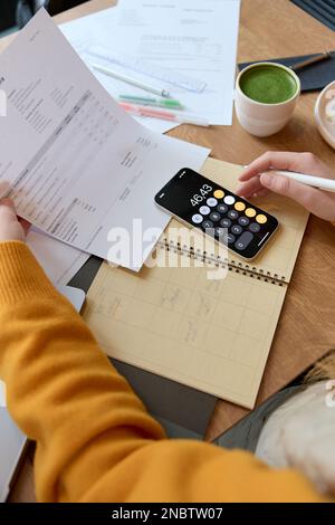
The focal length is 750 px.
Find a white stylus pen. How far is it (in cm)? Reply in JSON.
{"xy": [131, 80], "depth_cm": 107.7}
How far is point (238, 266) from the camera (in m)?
0.90
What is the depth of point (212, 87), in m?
1.08
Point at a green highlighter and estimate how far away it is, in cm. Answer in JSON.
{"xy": [152, 102], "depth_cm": 105.6}
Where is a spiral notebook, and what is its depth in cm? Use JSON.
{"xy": [200, 306], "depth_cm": 87.0}
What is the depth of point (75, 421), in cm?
76.9
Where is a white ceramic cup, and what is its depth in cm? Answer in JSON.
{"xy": [261, 111], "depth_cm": 97.6}
